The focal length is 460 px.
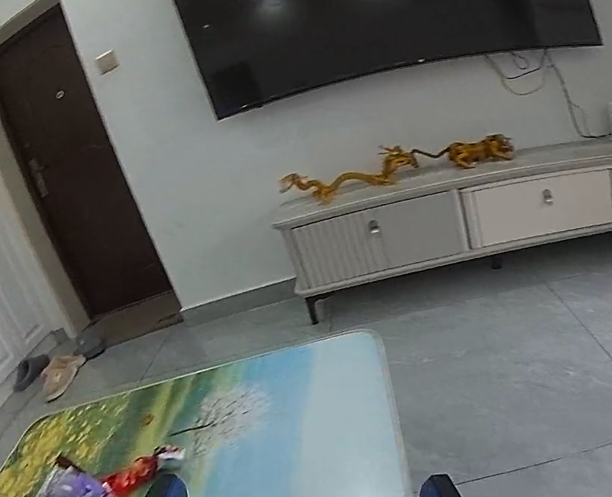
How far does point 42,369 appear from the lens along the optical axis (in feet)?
7.483

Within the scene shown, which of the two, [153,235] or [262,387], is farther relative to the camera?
[153,235]

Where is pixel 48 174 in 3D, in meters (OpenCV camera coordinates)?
(-1.604, -0.558, 2.575)

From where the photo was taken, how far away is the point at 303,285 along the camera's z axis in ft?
5.467

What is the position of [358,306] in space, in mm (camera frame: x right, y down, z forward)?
(202, 220, 1742)

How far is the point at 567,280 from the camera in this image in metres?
1.472

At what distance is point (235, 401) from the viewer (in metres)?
0.515

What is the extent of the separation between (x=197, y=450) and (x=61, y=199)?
8.689 feet

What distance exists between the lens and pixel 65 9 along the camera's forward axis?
1.676m

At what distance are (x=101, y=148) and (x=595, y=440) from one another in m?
2.696

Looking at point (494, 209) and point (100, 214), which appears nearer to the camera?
point (494, 209)

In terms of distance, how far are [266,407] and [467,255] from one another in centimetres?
127.2

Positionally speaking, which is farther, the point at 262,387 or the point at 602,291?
the point at 602,291

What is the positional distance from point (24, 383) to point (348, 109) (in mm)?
2160

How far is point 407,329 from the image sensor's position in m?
1.475

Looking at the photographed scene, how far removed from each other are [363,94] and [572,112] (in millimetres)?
878

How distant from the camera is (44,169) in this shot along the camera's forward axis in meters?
2.562

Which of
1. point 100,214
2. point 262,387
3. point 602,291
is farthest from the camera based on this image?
point 100,214

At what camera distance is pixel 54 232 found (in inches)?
106.07

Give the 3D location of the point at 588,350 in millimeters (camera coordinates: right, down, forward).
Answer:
(790, 238, 1085)

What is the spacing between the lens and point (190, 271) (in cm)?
202.1

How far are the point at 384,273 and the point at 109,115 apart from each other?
133.2 cm

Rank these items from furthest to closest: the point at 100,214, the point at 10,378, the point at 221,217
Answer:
the point at 100,214 → the point at 10,378 → the point at 221,217
